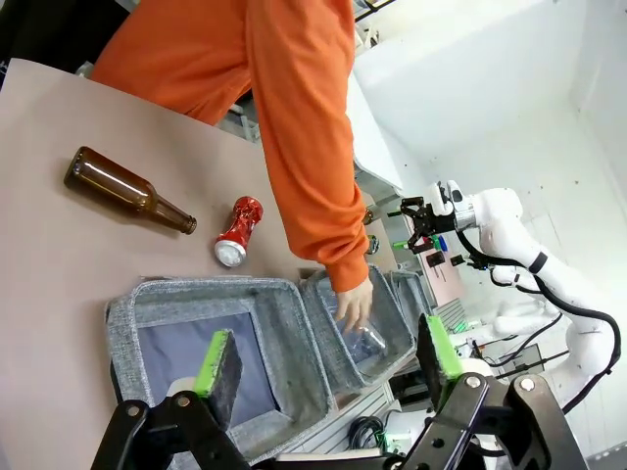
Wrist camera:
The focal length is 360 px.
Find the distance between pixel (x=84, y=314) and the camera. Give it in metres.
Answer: I'd say 0.330 metres.
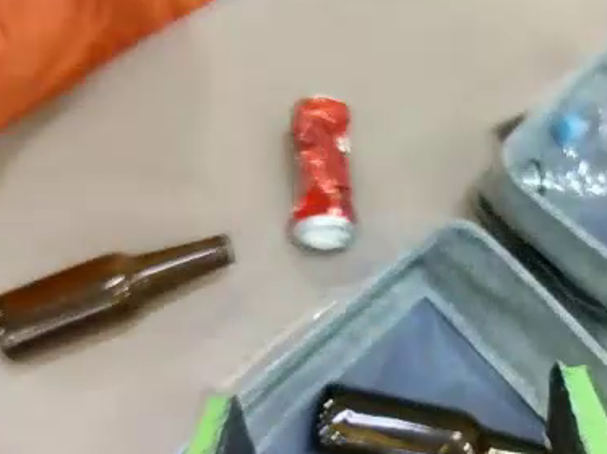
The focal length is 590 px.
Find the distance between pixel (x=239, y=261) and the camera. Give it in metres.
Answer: I'd say 0.479 metres.
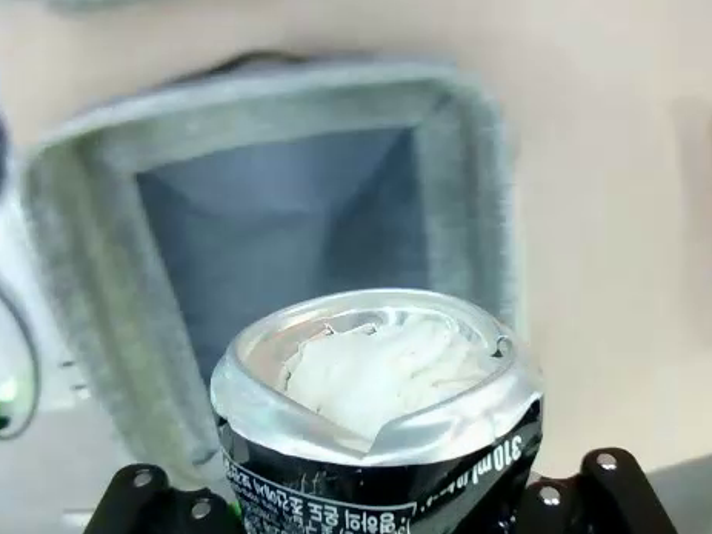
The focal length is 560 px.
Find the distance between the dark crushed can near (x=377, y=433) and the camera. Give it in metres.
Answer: I'd say 0.094 metres.
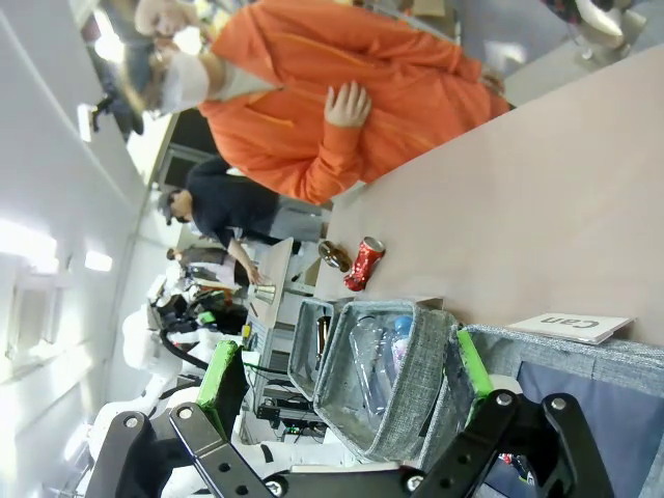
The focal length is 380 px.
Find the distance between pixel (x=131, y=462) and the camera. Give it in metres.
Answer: I'd say 0.077 metres.
